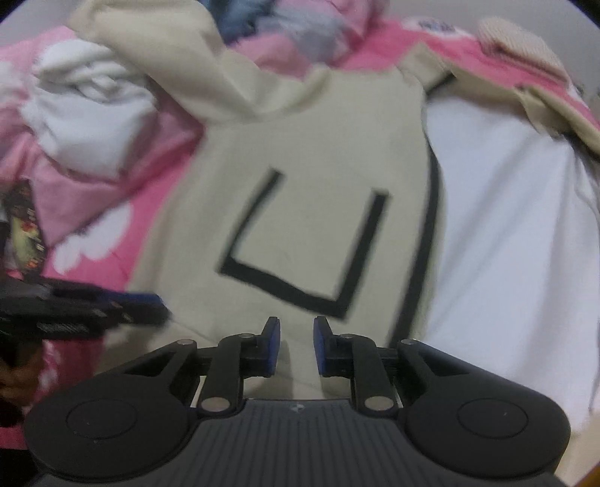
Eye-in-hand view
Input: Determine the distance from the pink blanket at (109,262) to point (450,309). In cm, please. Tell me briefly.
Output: It's about 34.1 cm.
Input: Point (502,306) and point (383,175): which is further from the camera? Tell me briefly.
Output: Point (383,175) is further away.
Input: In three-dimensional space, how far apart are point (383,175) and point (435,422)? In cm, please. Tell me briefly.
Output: Close to 23.7 cm.
